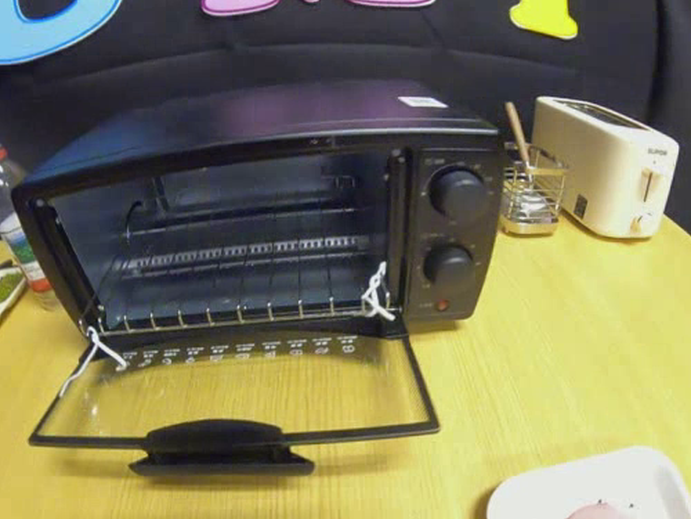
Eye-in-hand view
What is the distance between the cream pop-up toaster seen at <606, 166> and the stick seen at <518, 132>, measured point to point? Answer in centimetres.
13 centimetres.
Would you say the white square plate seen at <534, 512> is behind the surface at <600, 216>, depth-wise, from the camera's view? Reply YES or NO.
NO.
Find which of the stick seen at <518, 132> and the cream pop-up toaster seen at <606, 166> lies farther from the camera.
The stick.
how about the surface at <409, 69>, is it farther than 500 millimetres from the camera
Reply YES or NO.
YES.
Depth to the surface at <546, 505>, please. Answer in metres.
0.22 metres.
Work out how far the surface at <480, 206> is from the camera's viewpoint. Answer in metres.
0.30 metres.
